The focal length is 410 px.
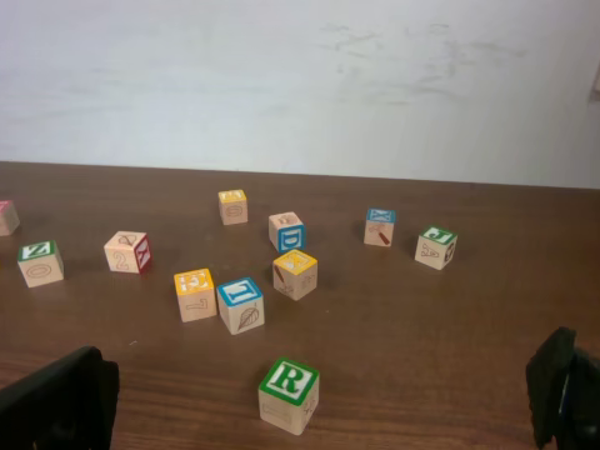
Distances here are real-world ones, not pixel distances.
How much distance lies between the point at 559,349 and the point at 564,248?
0.447m

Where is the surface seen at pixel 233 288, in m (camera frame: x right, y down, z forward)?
(-0.056, 0.053, 0.340)

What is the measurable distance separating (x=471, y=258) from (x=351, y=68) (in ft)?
0.972

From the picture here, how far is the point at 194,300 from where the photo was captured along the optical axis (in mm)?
342

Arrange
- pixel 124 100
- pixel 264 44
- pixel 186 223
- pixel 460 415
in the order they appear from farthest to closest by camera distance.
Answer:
pixel 124 100
pixel 264 44
pixel 186 223
pixel 460 415

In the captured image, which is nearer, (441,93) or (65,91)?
(441,93)

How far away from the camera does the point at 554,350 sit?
8.7cm

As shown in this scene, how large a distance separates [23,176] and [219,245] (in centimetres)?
37.7

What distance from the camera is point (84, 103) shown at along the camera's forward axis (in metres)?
0.604

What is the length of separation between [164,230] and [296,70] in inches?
10.98

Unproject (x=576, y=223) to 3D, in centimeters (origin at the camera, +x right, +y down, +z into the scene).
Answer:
(35.3, -0.2, 50.9)

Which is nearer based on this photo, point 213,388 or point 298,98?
point 213,388

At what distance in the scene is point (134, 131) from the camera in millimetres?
619

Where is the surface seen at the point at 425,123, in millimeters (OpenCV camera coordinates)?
(180, -145, 577)

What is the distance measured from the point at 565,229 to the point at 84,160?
2.300ft

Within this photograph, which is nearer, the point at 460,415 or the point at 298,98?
the point at 460,415

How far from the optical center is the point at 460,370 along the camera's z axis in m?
0.306

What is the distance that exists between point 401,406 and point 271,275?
17.8 centimetres

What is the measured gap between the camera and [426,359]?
0.315 meters

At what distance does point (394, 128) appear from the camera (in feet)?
1.916

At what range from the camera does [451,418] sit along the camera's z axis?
27.1 centimetres

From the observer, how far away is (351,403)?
281 millimetres

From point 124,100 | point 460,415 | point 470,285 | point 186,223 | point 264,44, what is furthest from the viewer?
point 124,100
